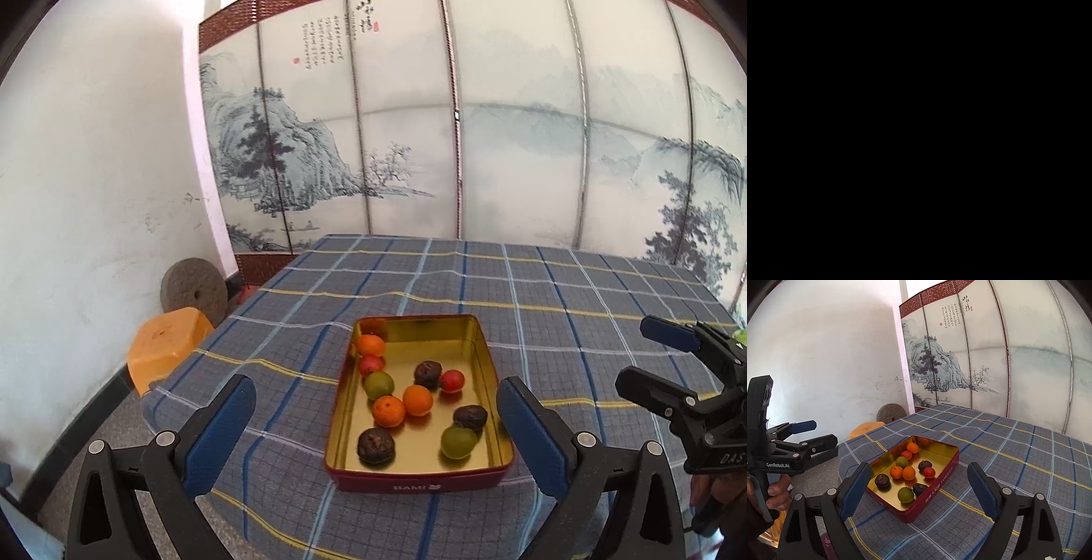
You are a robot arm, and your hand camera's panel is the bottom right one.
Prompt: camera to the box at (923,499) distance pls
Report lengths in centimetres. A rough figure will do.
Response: The camera is 22 cm from the box at (923,499).

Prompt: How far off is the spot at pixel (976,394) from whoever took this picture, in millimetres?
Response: 1174 mm, roughly.

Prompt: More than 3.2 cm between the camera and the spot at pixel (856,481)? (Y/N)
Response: Y

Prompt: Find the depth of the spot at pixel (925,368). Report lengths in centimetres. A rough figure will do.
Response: Somewhere near 162 cm.

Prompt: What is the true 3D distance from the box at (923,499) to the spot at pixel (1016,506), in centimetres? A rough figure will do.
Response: Around 21 cm, point to point.

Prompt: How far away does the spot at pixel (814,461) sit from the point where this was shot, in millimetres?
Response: Around 1330 mm.

